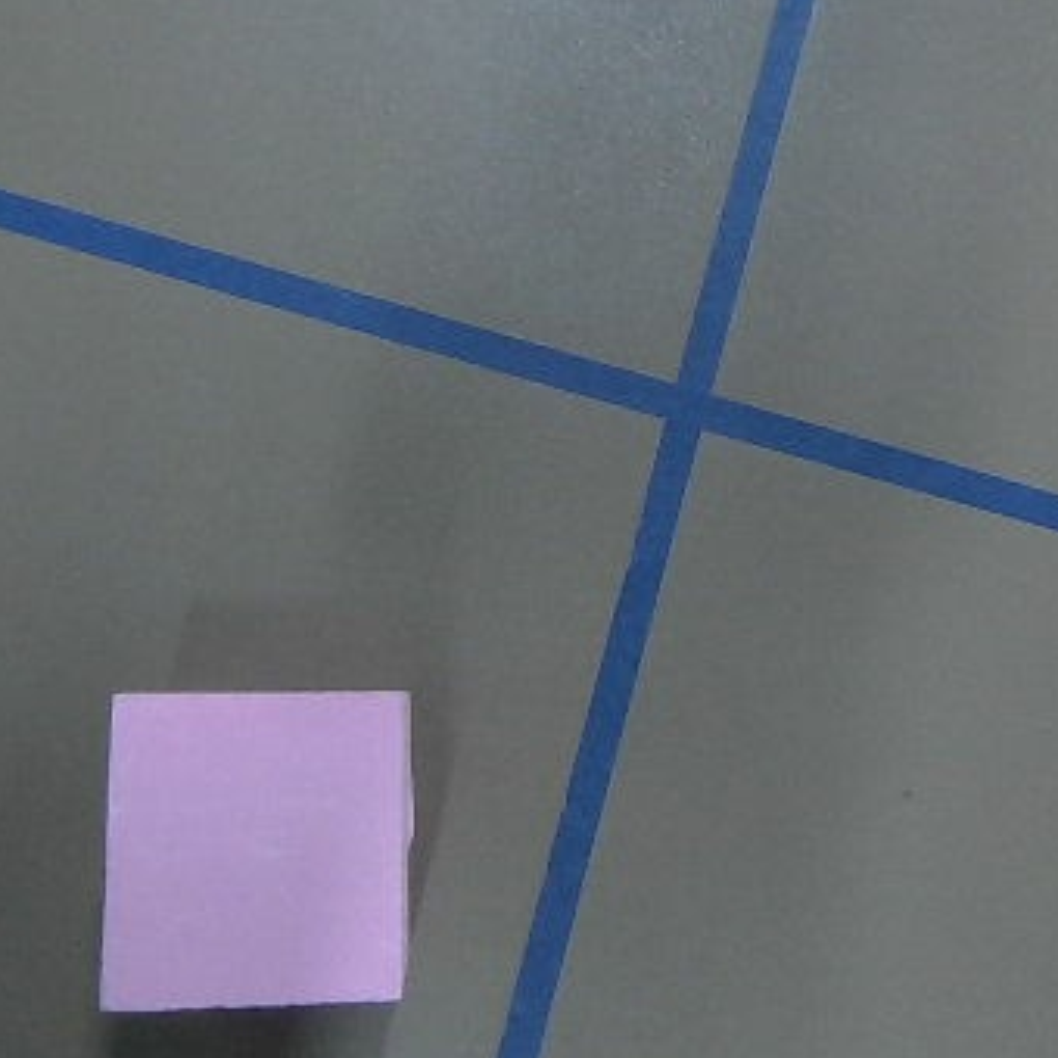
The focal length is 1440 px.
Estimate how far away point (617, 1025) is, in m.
0.359
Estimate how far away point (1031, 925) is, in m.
0.377
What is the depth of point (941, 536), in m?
0.393
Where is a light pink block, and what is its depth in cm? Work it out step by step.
Location: (259, 804)
Edges: (255, 695), (255, 1006)
Apparent span = 1006 − 695 = 311 px
Physical span ≈ 6.2 cm
Distance = focal length × physical span / apparent span = 1440 × 6.2 / 311 = 28.7 cm
